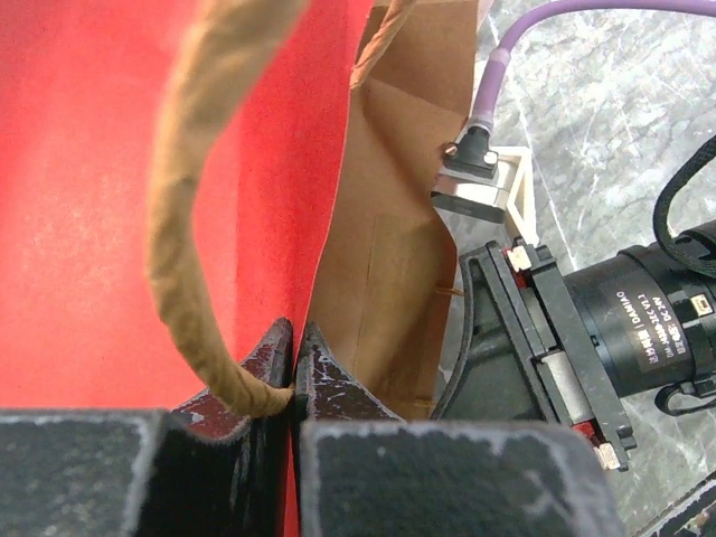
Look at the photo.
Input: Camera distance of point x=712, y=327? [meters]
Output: around 0.190 m
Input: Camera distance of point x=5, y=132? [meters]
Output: around 0.263 m
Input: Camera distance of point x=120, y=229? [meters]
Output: around 0.259 m
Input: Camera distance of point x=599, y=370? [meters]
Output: around 0.187 m
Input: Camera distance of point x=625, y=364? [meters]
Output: around 0.195 m
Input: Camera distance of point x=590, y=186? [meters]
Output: around 0.361 m
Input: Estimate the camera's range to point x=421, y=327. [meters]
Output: around 0.251 m
